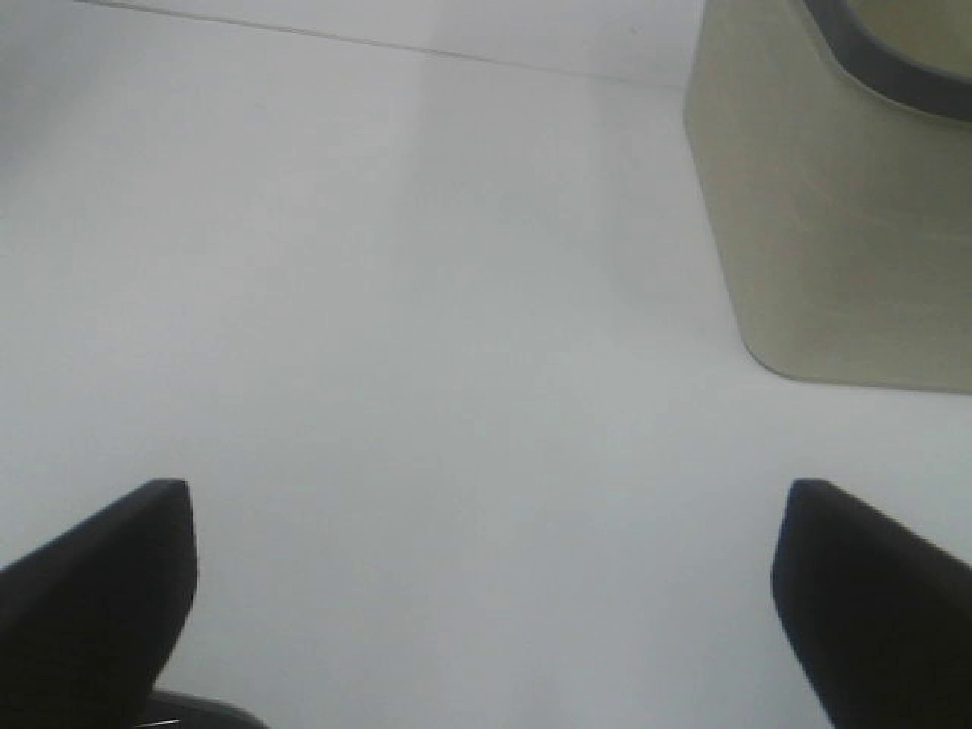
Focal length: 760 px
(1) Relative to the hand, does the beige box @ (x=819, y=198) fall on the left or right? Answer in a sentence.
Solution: The lateral correction needed for the beige box @ (x=819, y=198) is to the right.
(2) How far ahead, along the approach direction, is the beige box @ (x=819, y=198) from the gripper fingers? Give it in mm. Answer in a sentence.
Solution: The forward distance from the fingertips along the tool axis to the beige box @ (x=819, y=198) is 281 millimeters.
